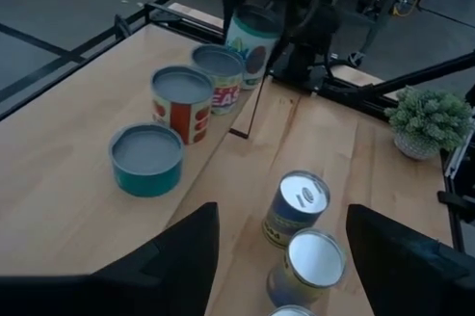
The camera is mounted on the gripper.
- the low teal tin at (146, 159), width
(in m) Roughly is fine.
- I'd estimate 0.06m.
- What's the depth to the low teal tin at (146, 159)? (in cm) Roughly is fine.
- That's 28cm.
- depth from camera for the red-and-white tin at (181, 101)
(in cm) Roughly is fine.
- Roughly 30cm from the viewpoint.
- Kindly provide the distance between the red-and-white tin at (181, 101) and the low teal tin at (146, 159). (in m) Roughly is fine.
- Close to 0.07m.
